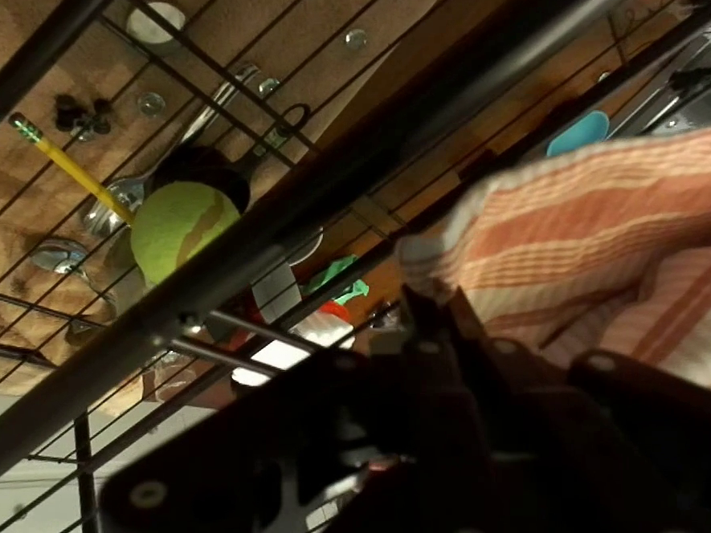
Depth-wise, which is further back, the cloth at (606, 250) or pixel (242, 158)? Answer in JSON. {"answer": "pixel (242, 158)"}
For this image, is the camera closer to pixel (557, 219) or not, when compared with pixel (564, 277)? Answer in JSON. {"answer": true}
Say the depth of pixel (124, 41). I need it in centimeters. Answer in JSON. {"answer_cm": 40}
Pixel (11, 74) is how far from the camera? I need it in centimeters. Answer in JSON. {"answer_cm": 25}
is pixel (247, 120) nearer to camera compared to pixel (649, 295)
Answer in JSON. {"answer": false}
